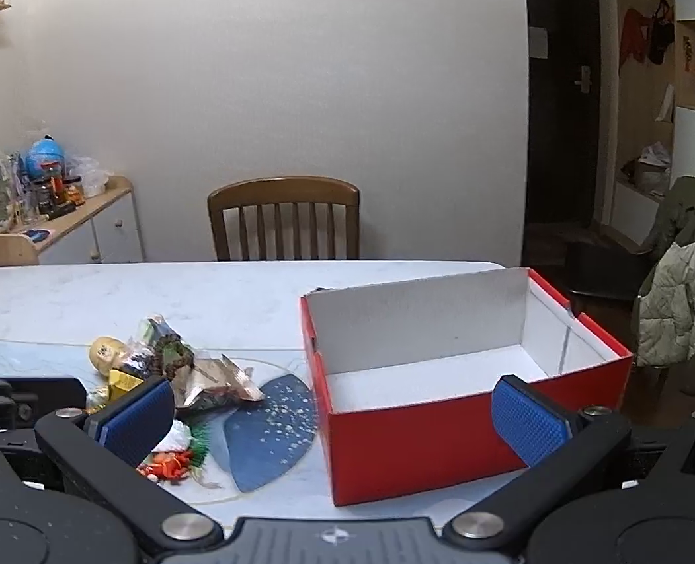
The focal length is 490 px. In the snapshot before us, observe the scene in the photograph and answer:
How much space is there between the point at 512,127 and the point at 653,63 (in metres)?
2.034

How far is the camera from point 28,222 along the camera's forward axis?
1.174 metres

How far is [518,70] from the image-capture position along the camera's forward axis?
1371 millimetres

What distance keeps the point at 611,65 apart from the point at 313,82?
2.345m

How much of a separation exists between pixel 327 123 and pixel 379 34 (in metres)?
0.316

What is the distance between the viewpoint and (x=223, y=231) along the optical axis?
1.435 meters

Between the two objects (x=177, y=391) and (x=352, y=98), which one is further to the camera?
(x=352, y=98)

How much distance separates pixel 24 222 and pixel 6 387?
1.345 meters

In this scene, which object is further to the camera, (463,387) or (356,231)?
(356,231)

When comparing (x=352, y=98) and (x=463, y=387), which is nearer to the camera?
(x=463, y=387)

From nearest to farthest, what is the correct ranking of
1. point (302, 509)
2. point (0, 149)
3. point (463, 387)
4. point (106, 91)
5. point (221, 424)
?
1. point (302, 509)
2. point (221, 424)
3. point (463, 387)
4. point (0, 149)
5. point (106, 91)

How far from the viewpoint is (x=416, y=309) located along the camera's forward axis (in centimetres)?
57.1

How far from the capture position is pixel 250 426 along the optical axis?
0.500m

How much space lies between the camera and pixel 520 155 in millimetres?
1486

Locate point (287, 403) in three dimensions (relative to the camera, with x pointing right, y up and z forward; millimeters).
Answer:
(-66, -136, 537)

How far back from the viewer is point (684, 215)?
1.304 metres

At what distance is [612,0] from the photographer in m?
2.459

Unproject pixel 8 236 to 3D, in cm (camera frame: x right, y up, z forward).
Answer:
(-77.2, 9.6, 93.2)

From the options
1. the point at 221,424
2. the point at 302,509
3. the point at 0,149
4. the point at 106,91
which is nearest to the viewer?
the point at 302,509

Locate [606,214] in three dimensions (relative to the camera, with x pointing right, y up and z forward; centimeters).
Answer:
(177.5, 44.4, 304.2)

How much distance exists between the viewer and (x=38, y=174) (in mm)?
1303

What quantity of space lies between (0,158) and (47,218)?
10.26 inches

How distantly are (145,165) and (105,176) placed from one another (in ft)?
0.452
